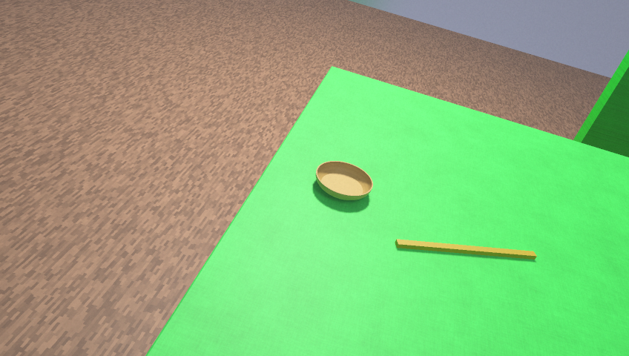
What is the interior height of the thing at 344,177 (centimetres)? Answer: 1.4 cm.
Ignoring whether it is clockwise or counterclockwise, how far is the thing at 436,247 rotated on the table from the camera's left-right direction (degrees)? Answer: 7 degrees.
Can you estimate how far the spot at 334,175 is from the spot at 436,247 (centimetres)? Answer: 17.5 cm.
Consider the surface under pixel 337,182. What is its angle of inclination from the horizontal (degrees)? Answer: 0 degrees.
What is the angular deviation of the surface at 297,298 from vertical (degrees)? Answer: 90 degrees.
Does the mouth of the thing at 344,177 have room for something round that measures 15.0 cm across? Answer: Nope.
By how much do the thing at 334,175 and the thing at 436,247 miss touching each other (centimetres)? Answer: 7.6 cm.
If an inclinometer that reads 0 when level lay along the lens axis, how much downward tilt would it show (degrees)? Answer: 34 degrees.
